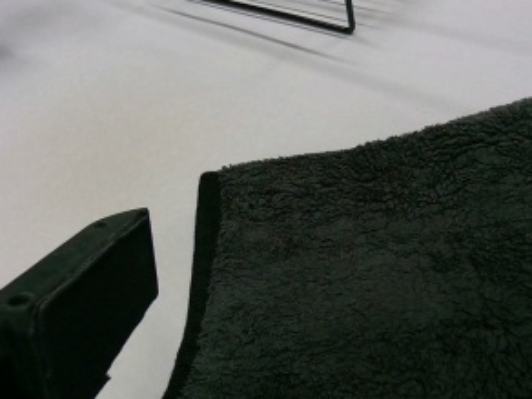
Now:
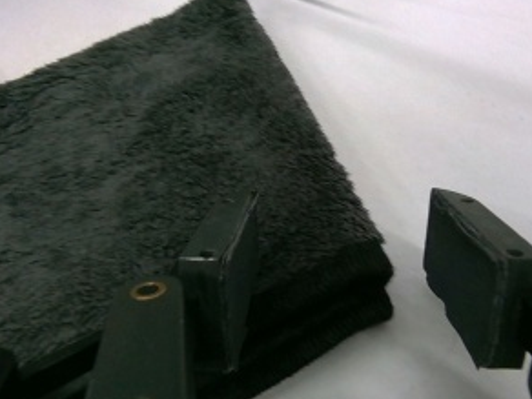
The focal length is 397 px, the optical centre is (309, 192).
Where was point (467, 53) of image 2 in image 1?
[417, 83]
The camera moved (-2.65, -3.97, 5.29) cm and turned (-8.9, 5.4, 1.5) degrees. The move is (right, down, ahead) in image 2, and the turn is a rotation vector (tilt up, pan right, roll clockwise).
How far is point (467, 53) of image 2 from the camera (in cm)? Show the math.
In image 1: (417, 83)
Lens distortion: small
Without the rotation = (417, 83) rotated by (8.9, -5.4, -1.5) degrees = (379, 14)
Parallax in x = 379 - 467 = -88 px
Pixels from centre = 379 - 309 = 70 px
Depth = (focal length * move right - pixels from centre * move ahead) / parallax = (397 * (-2.65) - 70 * 5.29) / (-88) = (-1052.05 - 370.3) / (-88) = -1422.35 / (-88) = 16.2 cm
